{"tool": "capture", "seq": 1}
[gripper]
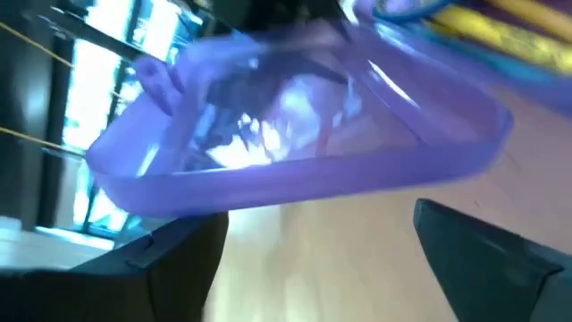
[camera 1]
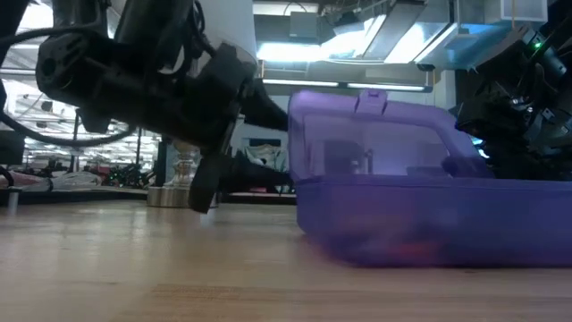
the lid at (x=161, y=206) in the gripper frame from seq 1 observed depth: 9 cm
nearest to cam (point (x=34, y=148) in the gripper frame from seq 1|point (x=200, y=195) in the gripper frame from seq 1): Point (x=200, y=195) in the gripper frame from seq 1
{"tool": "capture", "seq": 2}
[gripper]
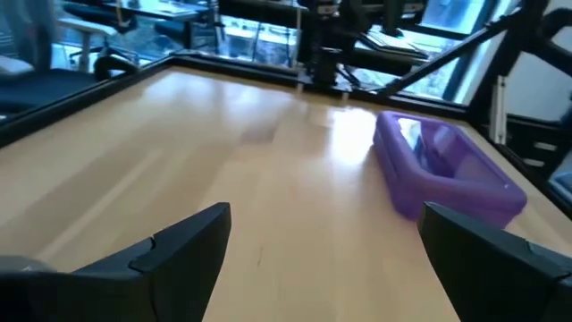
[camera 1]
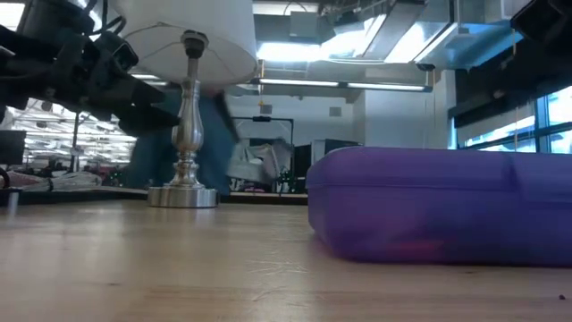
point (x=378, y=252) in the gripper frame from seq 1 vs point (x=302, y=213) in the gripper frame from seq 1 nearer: Point (x=378, y=252) in the gripper frame from seq 1
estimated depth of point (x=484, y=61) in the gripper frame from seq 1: 16 cm
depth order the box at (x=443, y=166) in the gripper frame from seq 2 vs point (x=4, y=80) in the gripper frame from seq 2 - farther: Point (x=4, y=80) in the gripper frame from seq 2
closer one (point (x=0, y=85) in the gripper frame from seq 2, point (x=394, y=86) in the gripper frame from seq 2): Point (x=394, y=86) in the gripper frame from seq 2
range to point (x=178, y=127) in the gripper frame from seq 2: 43 cm
